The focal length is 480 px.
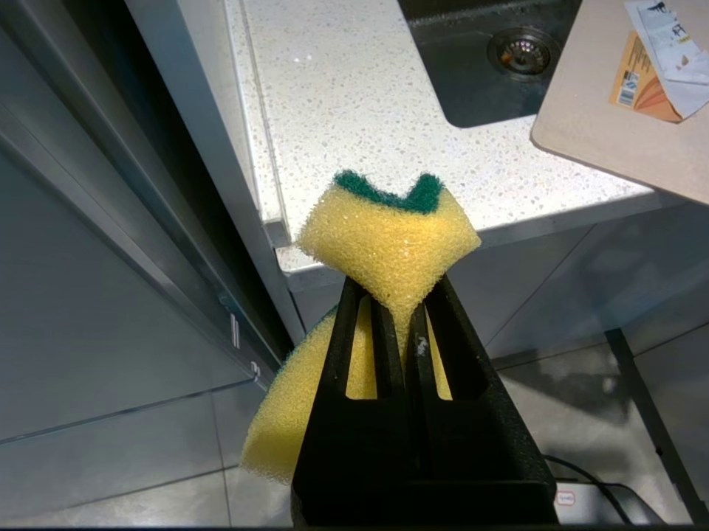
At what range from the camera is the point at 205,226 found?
30.0cm

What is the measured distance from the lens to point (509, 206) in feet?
1.24

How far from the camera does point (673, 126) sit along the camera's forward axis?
407mm

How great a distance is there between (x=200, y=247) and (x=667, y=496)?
48.28 inches

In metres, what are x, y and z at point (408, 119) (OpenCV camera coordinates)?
(0.047, -0.127, 0.416)

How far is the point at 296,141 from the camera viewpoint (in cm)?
40.7

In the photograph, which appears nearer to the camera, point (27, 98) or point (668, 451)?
point (27, 98)

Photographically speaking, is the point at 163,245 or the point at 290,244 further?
the point at 290,244

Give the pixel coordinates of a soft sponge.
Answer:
(388, 239)

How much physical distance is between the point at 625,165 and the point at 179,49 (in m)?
0.35

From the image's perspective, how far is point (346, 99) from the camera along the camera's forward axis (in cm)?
42.6

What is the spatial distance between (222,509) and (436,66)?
1.02m

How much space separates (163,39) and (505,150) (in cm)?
29.3

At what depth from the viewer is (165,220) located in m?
0.26

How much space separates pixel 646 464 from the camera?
1.08 meters

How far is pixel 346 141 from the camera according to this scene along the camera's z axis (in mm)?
407

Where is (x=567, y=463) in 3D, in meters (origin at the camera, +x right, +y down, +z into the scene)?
(0.483, 0.449, 1.066)

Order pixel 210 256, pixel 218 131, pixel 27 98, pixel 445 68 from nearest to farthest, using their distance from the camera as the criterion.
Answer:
pixel 27 98
pixel 218 131
pixel 210 256
pixel 445 68
